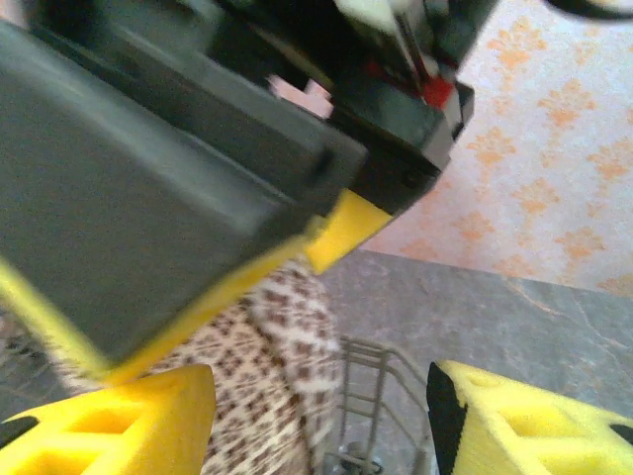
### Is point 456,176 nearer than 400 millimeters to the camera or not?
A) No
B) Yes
A

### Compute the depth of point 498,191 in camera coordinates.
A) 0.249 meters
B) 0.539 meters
B

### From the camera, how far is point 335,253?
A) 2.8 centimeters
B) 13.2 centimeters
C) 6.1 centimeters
B

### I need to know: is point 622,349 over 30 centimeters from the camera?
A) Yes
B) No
A

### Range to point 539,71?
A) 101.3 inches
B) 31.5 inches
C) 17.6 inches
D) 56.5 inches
C

